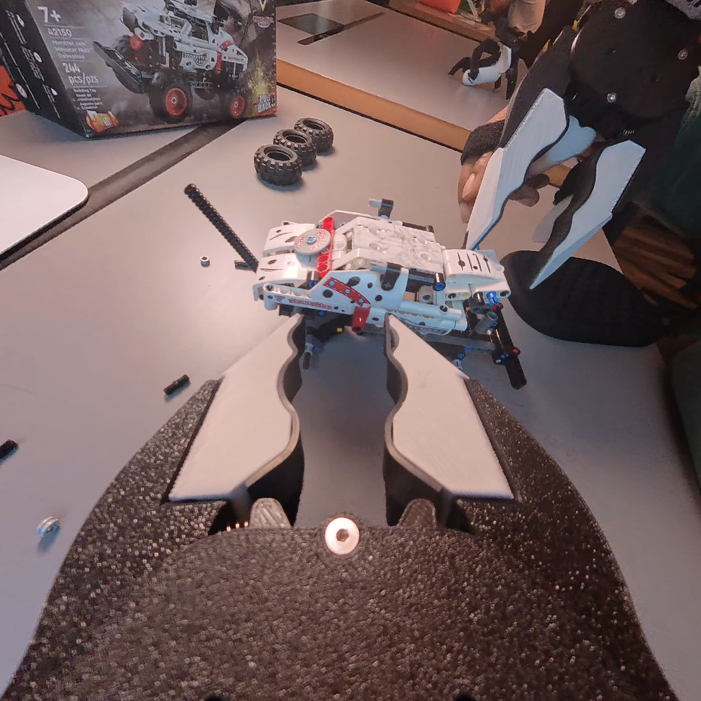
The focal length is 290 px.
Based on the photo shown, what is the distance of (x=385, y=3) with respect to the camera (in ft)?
6.349

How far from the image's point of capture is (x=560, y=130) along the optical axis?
18.1 cm

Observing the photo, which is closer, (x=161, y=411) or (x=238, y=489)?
(x=238, y=489)

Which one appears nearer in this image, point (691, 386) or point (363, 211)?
point (691, 386)

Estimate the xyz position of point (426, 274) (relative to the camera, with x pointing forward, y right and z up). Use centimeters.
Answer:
(15.9, 4.1, 4.1)

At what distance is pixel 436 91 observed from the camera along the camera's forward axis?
0.618 meters

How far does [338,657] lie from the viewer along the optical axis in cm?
4.0

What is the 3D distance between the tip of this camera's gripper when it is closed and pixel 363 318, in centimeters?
2.0

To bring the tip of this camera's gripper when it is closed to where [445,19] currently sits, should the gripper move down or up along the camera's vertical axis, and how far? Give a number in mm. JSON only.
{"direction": "up", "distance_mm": 2134}

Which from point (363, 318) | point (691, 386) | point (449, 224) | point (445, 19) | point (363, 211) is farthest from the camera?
point (445, 19)

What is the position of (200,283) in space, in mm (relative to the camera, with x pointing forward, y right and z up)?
(245, -125, 56)

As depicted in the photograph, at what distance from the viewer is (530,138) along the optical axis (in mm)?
182

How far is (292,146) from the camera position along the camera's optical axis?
36.7 cm

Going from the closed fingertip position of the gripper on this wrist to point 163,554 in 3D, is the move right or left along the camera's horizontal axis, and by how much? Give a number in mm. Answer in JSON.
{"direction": "left", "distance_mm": 34}

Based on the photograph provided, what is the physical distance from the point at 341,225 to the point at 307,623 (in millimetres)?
184

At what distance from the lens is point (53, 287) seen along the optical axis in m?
0.214

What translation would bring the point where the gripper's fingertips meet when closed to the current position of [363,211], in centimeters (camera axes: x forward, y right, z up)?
(20.9, 1.6, 15.7)

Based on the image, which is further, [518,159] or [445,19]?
[445,19]

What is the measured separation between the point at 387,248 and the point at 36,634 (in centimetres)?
22.7

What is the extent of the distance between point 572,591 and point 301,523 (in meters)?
0.144

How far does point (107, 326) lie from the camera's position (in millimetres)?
207

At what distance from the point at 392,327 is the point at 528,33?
382.2 cm

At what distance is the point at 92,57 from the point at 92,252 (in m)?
0.216

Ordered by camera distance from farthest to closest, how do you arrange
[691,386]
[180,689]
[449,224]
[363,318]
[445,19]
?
[445,19] > [449,224] > [691,386] > [363,318] > [180,689]

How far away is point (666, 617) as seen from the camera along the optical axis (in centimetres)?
17.6

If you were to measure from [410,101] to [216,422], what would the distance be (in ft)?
2.222

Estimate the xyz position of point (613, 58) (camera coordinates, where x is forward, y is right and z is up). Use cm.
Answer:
(17.1, 15.3, 16.9)
